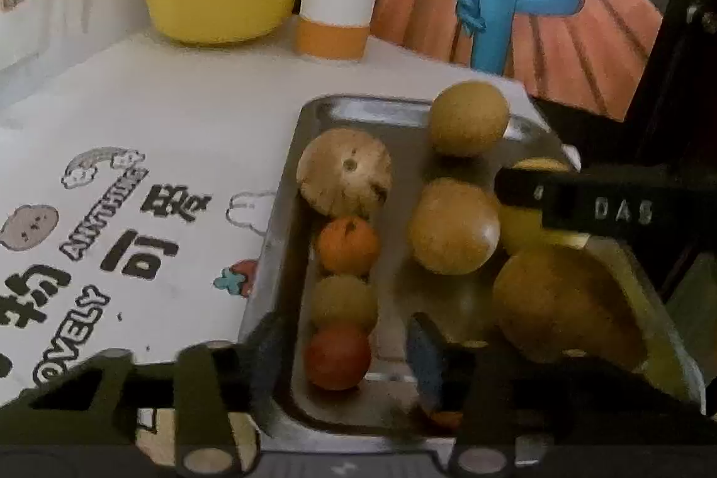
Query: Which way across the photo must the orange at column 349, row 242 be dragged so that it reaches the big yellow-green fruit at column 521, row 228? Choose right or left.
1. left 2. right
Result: 2
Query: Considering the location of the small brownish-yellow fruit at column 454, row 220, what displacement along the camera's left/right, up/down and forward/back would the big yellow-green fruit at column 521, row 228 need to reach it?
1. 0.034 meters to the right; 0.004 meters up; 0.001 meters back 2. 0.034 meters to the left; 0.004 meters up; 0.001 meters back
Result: 2
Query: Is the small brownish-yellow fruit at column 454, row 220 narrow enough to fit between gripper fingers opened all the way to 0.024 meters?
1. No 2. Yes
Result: 1
